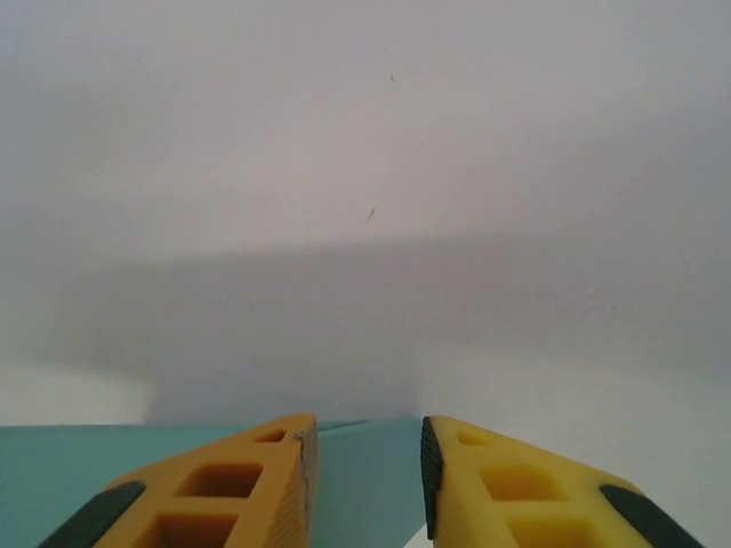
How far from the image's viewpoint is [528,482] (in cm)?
7.2

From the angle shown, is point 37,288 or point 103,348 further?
point 37,288

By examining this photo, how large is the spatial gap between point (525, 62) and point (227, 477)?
21.2 centimetres

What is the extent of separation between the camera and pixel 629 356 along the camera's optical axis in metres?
0.17

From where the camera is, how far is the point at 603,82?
192 millimetres

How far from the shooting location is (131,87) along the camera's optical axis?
1.003 ft

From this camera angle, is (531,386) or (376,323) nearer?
(531,386)

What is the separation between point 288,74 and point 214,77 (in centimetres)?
5.6

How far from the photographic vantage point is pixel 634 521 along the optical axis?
0.06 metres

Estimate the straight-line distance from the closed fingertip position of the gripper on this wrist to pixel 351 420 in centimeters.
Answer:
10.7

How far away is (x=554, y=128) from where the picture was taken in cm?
19.5

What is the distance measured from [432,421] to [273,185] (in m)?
0.18

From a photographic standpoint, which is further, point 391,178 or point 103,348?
point 103,348

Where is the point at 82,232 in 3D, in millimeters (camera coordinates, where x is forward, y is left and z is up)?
(288, 186, 27)

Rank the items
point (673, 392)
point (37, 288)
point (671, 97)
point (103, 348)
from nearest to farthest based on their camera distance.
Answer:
point (673, 392) < point (671, 97) < point (103, 348) < point (37, 288)

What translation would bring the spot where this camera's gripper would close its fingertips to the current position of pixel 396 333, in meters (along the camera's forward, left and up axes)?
(0.105, -0.012, 0.009)

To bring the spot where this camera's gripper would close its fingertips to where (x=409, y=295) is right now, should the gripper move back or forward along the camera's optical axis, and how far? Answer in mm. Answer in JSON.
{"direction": "forward", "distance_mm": 107}

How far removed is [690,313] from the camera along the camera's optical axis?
16.1 cm

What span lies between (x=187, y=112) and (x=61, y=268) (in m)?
0.13

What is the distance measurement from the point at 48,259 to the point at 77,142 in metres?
0.09

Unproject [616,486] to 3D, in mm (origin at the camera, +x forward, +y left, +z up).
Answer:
(64, -36, -31)

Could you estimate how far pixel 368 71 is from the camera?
9.37 inches

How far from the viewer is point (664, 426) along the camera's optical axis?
156 mm

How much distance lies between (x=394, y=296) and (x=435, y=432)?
122mm

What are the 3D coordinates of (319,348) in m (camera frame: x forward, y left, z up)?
(0.210, 0.023, -0.035)

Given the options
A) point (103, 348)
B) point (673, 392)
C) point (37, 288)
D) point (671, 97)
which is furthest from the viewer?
point (37, 288)

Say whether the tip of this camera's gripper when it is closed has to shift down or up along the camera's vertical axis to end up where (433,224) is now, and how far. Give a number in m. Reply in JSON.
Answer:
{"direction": "up", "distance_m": 0.058}
